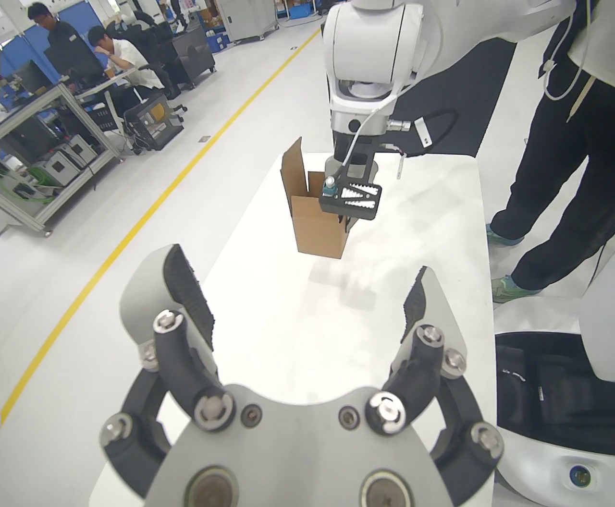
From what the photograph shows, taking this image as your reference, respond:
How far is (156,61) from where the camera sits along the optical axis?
116.87 inches

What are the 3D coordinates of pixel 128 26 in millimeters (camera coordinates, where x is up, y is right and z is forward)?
(2965, -2207, 2619)

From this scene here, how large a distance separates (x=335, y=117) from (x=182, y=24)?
201.15 inches

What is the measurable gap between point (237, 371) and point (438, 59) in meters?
0.55

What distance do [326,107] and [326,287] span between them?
2.48m

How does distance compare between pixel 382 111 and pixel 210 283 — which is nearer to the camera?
pixel 382 111

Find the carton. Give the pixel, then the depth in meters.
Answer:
(319, 230), 0.373 meters

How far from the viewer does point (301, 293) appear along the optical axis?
487 millimetres

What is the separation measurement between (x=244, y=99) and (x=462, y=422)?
362.4 centimetres

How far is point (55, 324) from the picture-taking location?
1.46 meters

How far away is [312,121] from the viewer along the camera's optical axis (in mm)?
2241

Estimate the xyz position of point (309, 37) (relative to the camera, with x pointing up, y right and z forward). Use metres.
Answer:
(4.097, 0.166, 4.074)

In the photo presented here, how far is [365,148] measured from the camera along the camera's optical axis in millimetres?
306

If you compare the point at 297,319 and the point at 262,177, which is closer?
the point at 297,319

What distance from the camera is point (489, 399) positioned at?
1.024 ft

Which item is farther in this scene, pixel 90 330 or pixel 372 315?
pixel 90 330

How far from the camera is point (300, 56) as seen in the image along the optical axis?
3.46m

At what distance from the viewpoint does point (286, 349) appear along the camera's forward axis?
42.7 cm
